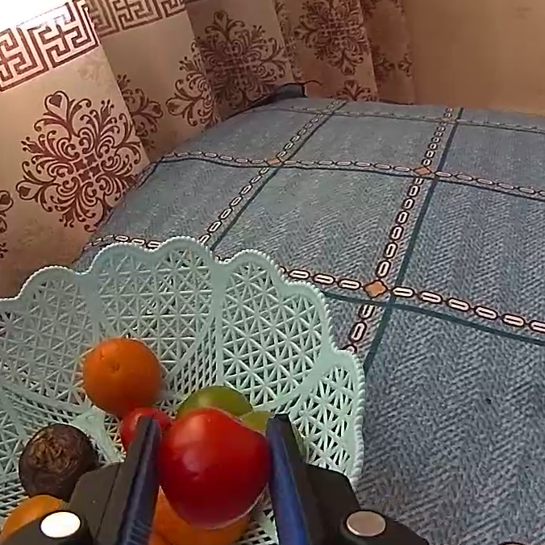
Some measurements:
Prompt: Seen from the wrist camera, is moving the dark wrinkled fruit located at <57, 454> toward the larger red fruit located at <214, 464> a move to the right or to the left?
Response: right

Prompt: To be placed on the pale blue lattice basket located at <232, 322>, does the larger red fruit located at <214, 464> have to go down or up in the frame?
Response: up

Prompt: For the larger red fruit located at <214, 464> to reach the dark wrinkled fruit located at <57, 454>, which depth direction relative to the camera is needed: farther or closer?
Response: farther

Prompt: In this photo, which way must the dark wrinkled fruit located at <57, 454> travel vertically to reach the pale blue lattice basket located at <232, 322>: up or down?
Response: up

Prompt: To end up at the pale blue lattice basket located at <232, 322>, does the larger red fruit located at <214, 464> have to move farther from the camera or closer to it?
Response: farther

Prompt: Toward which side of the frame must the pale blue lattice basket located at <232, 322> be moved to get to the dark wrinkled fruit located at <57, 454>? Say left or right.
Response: left

